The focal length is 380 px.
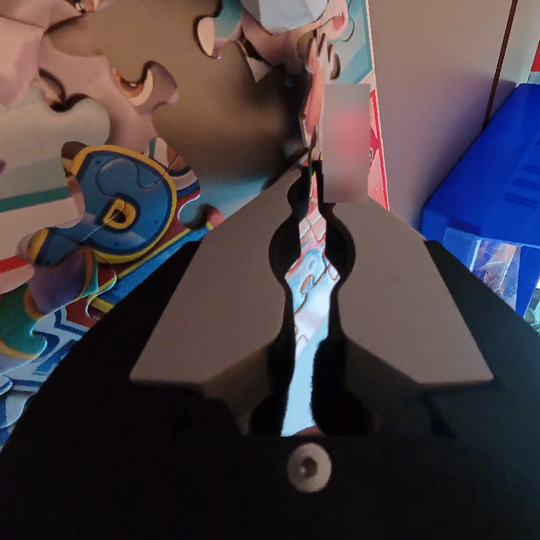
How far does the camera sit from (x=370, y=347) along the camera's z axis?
7.1 centimetres

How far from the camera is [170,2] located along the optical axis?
0.083 m

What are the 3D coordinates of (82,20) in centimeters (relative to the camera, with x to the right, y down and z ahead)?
(-3.7, -5.0, 7.3)

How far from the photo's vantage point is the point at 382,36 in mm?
150

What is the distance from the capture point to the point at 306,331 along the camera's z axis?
226 millimetres

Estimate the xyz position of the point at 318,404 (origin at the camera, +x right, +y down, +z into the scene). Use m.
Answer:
(0.035, 0.084, 0.264)

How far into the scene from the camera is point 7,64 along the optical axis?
0.070 m

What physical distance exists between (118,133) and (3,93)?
0.023 meters

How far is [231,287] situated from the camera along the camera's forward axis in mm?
85

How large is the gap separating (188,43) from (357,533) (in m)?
0.102

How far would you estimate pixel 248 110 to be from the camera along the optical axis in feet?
0.377

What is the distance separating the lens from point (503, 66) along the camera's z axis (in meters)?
0.314

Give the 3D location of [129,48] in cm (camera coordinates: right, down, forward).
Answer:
(-3.1, -5.0, 8.2)

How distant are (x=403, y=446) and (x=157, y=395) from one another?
0.039 metres

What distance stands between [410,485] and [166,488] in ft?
0.100

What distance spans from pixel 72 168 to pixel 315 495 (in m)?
0.079

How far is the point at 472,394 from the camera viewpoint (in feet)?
0.208
